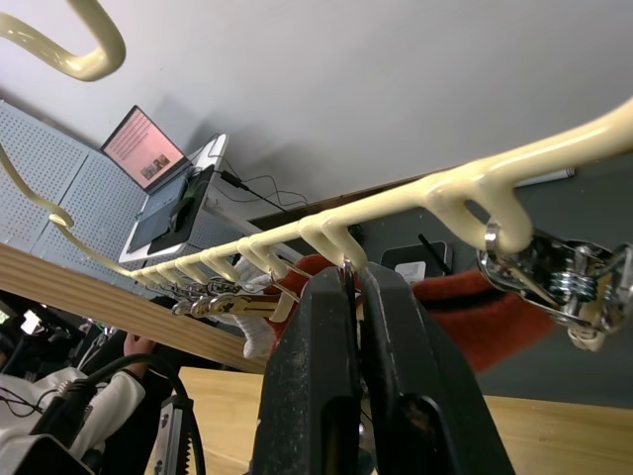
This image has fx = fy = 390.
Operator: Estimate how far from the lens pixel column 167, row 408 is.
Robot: 18.0 centimetres
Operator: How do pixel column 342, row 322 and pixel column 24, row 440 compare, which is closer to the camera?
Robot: pixel column 342, row 322
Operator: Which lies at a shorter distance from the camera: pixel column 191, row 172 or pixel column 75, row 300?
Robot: pixel column 75, row 300
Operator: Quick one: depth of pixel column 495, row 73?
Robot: 85.8 centimetres
